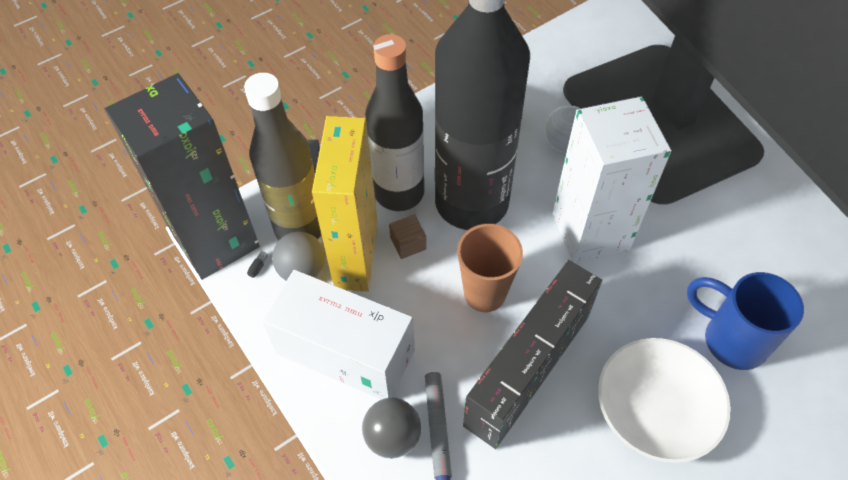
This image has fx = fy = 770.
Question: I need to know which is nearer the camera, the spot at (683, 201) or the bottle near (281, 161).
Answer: The bottle near (281, 161)

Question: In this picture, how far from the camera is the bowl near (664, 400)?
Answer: 77.0 cm

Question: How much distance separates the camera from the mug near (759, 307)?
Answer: 79.6 cm

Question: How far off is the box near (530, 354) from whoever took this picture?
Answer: 71.1 cm

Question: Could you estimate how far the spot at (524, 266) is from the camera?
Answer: 85.8 cm

